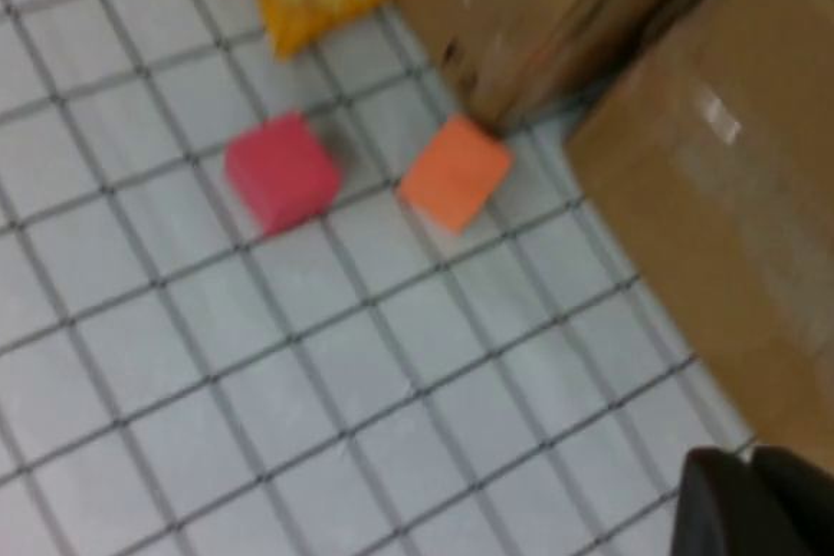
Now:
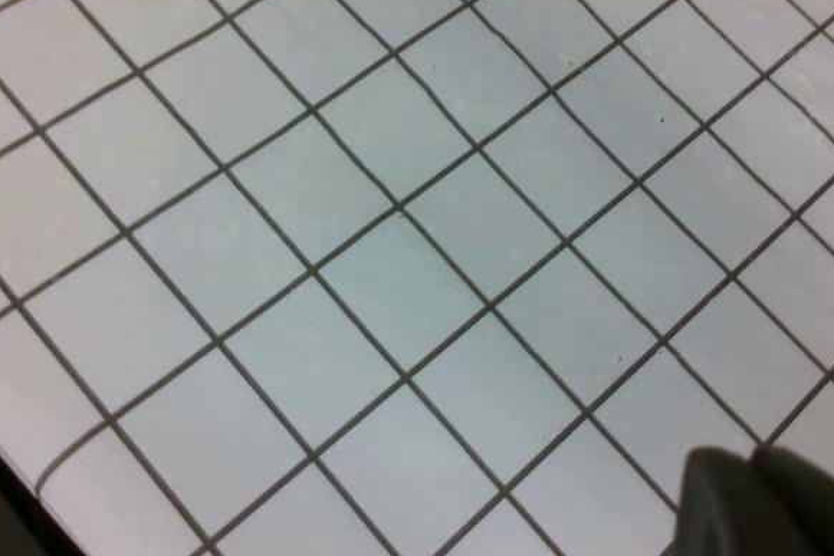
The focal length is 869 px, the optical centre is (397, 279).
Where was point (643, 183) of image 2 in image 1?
out of view
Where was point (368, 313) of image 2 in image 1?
out of view
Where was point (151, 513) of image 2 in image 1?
out of view
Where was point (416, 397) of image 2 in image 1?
out of view
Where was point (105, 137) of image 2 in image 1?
out of view
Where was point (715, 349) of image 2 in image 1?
out of view
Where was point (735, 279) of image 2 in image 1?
out of view
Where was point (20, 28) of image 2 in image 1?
out of view
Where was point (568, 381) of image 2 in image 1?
out of view
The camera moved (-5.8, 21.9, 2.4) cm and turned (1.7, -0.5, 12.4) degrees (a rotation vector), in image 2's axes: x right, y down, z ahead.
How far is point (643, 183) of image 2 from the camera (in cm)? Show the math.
In image 1: out of view, so can't triangulate
Estimated depth ≈ 32.6 cm
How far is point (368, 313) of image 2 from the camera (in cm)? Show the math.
In image 1: out of view, so can't triangulate
Estimated depth ≈ 29.0 cm
